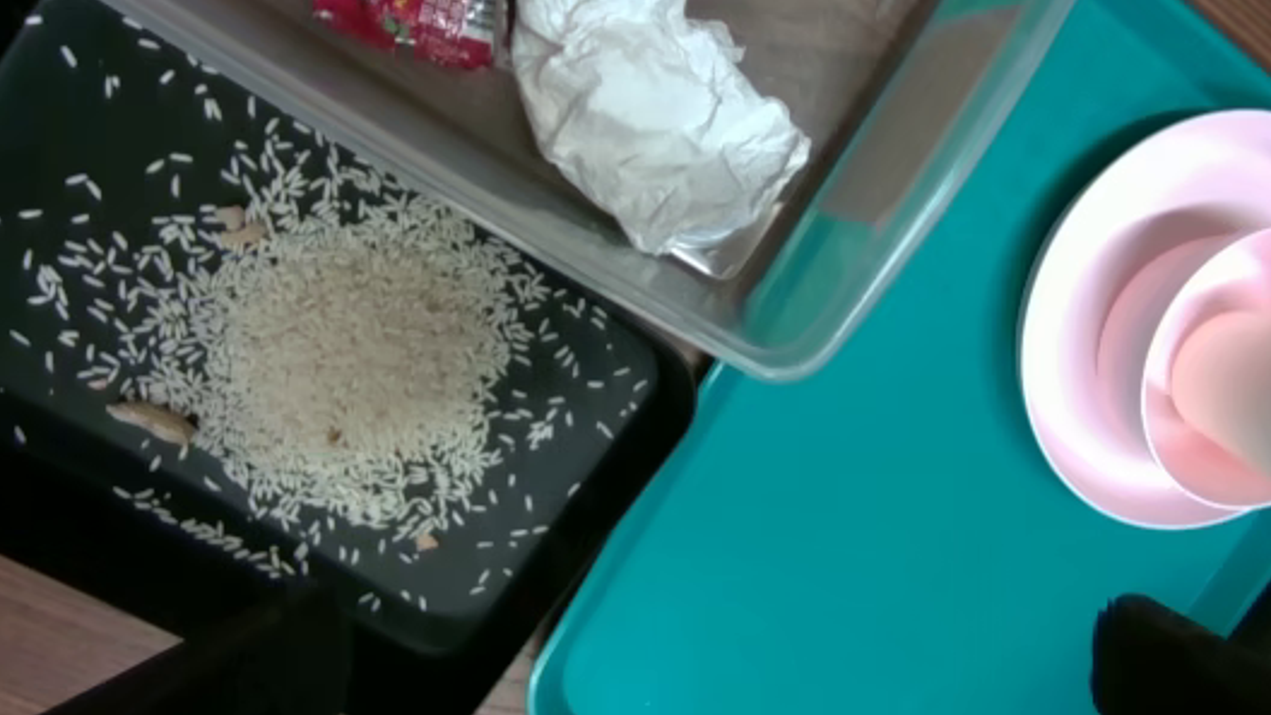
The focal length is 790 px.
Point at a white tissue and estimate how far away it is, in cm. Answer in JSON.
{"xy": [682, 150], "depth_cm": 25.8}
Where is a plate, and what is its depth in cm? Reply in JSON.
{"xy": [1243, 167], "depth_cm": 32.8}
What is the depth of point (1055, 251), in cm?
32.1
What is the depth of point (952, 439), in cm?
35.0
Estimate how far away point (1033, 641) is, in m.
0.39
